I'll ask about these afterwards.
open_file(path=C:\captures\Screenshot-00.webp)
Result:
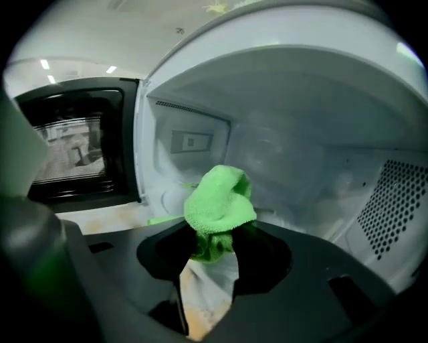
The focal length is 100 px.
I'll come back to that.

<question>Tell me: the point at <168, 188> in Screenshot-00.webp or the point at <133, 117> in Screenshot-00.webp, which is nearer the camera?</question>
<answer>the point at <133, 117> in Screenshot-00.webp</answer>
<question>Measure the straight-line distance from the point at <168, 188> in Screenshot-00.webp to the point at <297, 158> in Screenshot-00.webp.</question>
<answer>about 34.3 cm</answer>
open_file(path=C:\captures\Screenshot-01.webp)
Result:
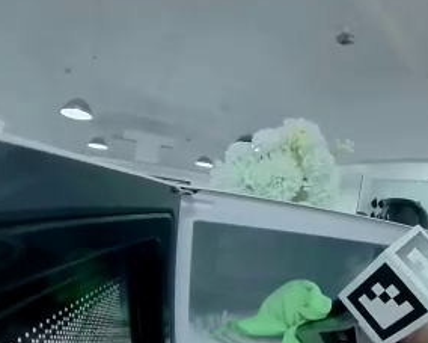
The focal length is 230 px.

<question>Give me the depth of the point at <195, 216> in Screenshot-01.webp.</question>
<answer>about 24.2 cm</answer>
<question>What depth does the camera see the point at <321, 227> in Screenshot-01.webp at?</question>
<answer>about 23.8 cm</answer>
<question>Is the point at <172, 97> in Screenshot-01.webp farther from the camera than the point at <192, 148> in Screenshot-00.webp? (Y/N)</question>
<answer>Y</answer>
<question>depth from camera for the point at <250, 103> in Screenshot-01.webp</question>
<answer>about 519.7 cm</answer>
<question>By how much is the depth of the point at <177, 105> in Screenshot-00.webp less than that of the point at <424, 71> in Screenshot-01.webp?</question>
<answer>236.7 cm</answer>
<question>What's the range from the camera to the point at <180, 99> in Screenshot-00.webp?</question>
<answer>about 15.6 cm</answer>
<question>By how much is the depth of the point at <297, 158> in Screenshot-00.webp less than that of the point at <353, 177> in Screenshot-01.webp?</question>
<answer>466.3 cm</answer>
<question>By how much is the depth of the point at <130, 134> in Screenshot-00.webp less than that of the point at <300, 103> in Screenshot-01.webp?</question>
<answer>455.3 cm</answer>
